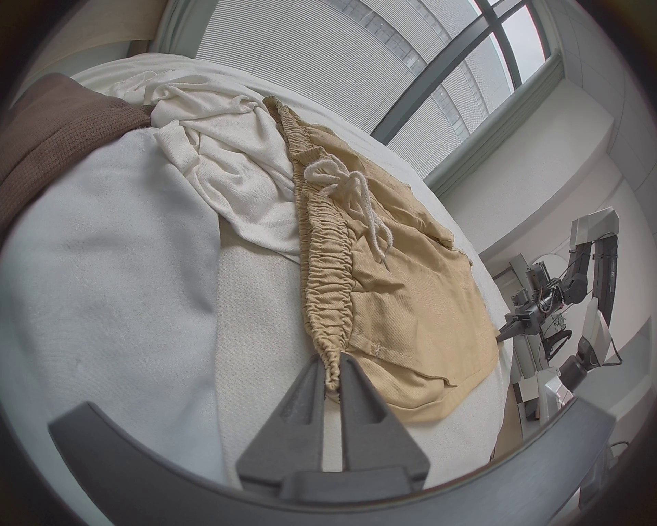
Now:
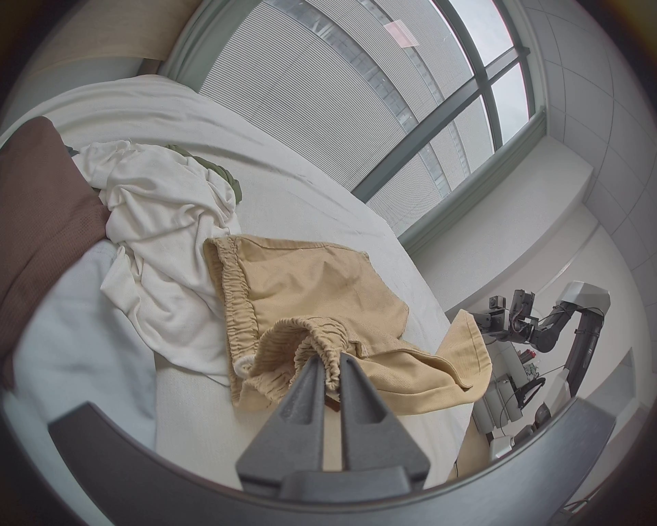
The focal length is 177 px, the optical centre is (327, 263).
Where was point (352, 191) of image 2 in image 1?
[370, 134]
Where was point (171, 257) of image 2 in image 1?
[233, 131]
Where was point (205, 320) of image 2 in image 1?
[274, 199]
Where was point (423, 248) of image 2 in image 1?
[447, 192]
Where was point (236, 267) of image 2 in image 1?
[302, 146]
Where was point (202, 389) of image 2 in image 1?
[279, 271]
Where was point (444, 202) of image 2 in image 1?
[465, 145]
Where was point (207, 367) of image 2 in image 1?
[282, 245]
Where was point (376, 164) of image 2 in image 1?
[390, 108]
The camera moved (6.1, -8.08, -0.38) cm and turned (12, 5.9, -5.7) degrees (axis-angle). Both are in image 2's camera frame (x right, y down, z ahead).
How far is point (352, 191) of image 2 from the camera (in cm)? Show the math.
In image 1: (370, 134)
Lens distortion: too large to triangulate
Depth ≈ 145.9 cm
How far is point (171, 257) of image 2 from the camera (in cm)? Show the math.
In image 1: (233, 131)
Lens distortion: too large to triangulate
Depth ≈ 12.4 cm
